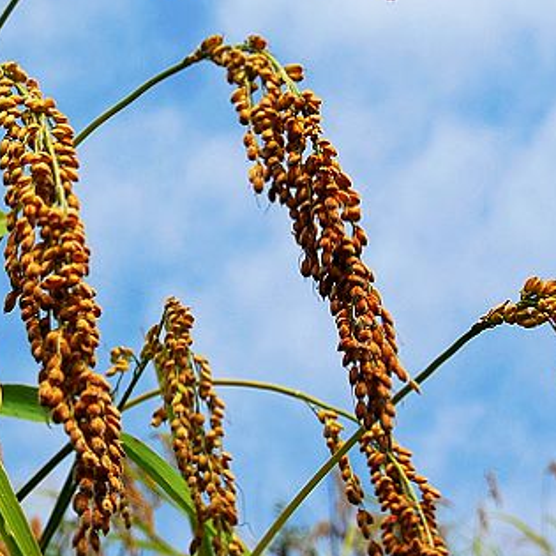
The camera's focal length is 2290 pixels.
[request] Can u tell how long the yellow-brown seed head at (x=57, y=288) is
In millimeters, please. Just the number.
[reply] 141
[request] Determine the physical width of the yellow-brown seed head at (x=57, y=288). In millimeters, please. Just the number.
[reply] 24
